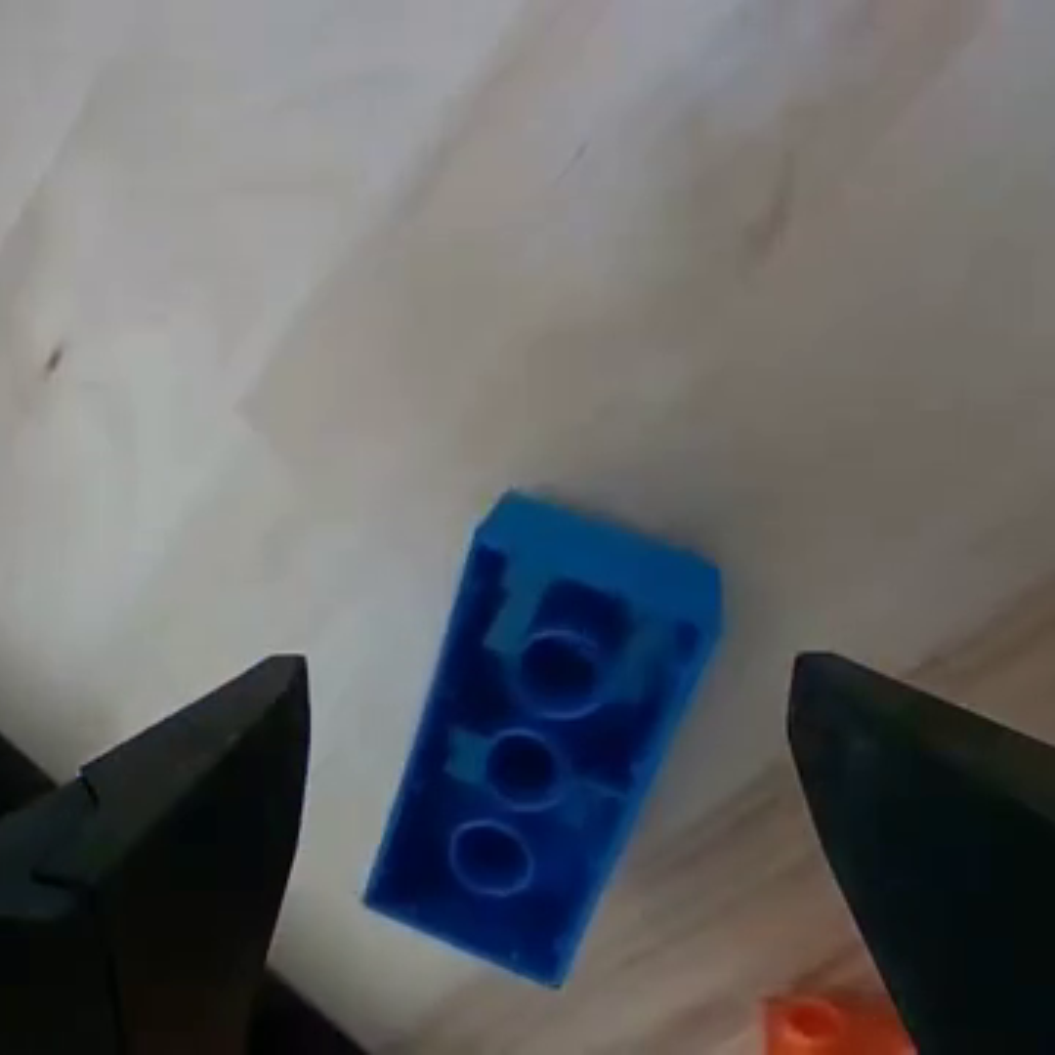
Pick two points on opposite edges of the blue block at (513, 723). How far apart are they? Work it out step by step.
True size ~ 3.2 cm
Edges: (431, 689), (650, 782)
Apparent size = sqrt((650 - 431)**2 + (782 - 689)**2) = 238 px
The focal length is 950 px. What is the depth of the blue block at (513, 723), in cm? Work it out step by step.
Distance = focal length * true size / apparent size = 950 * 3.2 / 238 = 12.8 cm
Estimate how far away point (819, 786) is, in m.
0.10
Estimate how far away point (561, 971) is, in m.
0.14
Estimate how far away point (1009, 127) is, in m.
0.11
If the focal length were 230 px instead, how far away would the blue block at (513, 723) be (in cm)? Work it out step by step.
Distance = focal length * true size / apparent size = 230 * 3.2 / 238 = 3.1 cm
